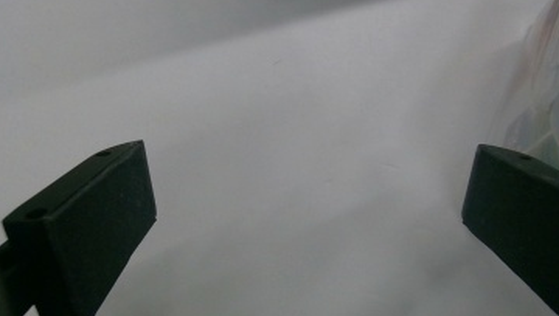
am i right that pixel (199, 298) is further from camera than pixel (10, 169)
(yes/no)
No
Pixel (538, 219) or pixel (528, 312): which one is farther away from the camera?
Pixel (528, 312) is deeper.
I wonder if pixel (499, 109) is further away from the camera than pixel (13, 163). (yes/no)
Yes
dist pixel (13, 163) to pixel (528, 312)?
Estimated: 20.5 centimetres.
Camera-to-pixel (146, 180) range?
9.1 centimetres or so.
